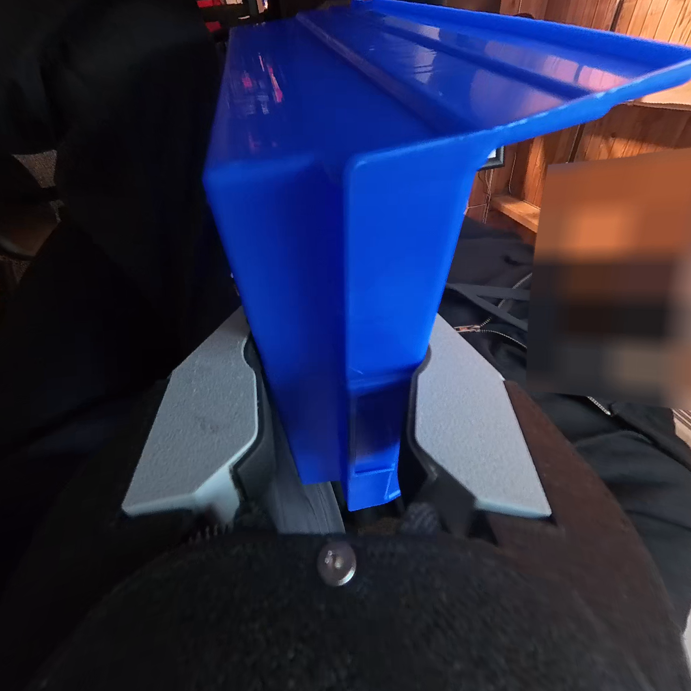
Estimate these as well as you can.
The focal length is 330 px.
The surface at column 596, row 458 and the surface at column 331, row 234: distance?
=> 0.363 metres
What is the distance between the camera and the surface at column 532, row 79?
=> 0.067 metres
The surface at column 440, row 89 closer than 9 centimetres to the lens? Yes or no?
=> yes
